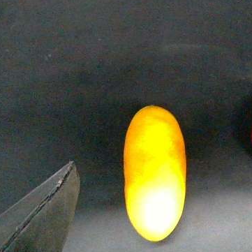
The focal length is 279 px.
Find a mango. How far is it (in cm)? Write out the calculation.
Position in the image: (155, 172)
Edge pixels: (155, 106), (155, 241)
Size in pixels = 241 − 106 = 135 px
True size ≈ 11.5 cm
Distance = focal length × true size ÷ size in pixels = 279 × 11.5 ÷ 135 = 23.8 cm
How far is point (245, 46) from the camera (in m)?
0.325
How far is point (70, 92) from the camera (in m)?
0.314
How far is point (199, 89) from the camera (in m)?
0.308
